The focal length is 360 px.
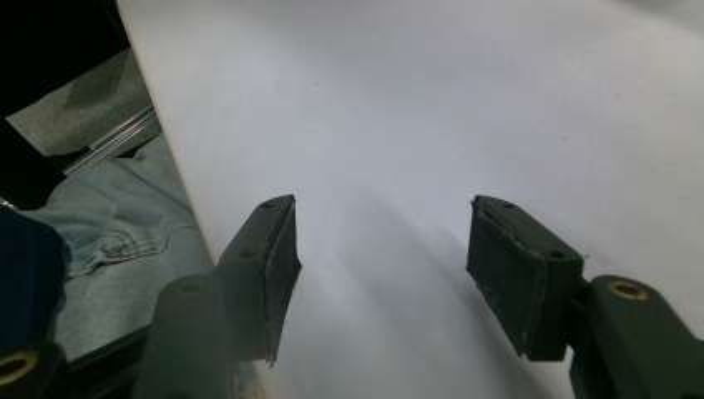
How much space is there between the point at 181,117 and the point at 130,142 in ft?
3.90

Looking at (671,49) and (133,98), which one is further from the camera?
(133,98)

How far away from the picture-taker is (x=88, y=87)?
4.595 feet

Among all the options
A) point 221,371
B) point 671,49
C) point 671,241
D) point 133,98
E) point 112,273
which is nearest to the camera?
point 221,371

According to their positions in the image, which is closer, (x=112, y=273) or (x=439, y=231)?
(x=439, y=231)

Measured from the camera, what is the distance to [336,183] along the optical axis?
5.94 inches

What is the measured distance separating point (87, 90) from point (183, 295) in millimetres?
1719

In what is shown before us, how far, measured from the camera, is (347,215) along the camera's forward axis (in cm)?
14.3

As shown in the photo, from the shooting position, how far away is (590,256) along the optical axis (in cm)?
11.4

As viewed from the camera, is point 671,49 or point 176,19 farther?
point 176,19

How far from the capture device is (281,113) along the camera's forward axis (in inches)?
6.99

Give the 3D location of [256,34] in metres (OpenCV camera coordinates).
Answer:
(-0.056, -0.098, 0.213)

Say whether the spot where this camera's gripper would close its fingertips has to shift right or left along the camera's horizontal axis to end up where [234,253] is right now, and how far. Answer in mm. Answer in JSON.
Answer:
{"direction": "left", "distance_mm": 32}

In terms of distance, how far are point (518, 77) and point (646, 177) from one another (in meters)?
0.06

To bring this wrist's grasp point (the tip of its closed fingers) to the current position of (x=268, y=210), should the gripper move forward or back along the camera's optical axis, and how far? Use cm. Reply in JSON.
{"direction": "back", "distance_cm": 2.1}

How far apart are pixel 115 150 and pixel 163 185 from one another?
43.12 inches

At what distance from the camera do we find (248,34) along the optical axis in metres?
0.21

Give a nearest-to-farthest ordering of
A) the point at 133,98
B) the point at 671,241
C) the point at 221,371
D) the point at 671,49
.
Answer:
the point at 221,371 < the point at 671,241 < the point at 671,49 < the point at 133,98

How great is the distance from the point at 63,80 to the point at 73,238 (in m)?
1.23

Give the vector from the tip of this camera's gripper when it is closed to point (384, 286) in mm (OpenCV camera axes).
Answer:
(3, 24, 14)

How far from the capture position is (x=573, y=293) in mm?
66

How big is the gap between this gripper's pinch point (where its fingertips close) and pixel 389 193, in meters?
0.03

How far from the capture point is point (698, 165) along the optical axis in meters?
0.12

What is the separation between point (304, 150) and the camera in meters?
0.16

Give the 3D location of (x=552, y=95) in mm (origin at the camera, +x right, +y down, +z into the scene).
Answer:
(80, -41, 144)

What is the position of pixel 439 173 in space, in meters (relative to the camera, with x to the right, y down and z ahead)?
(0.034, -0.010, 0.141)

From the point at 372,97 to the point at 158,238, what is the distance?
19.3 centimetres
